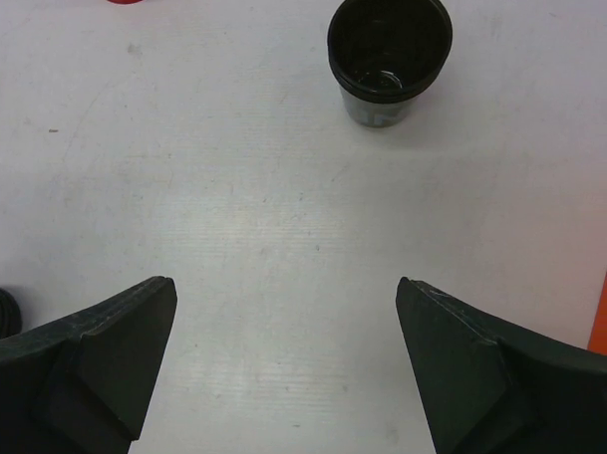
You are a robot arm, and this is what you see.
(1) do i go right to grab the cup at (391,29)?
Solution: yes
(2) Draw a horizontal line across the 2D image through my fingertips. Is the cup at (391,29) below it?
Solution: no
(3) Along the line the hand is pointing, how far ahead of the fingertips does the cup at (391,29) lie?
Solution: roughly 25.0 centimetres
